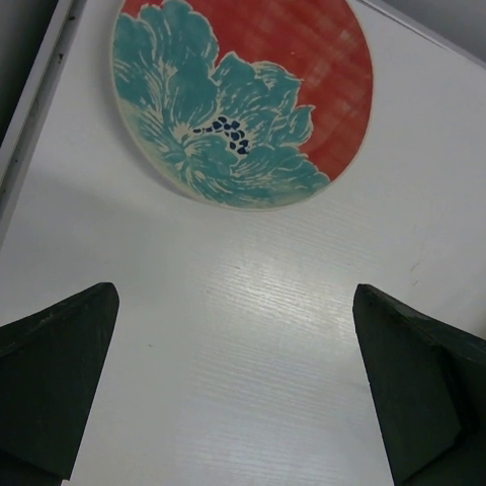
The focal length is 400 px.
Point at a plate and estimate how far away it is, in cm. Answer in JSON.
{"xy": [244, 96], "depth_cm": 32.5}
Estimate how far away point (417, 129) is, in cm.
37.8
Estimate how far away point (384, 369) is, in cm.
11.6
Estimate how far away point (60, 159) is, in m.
0.299
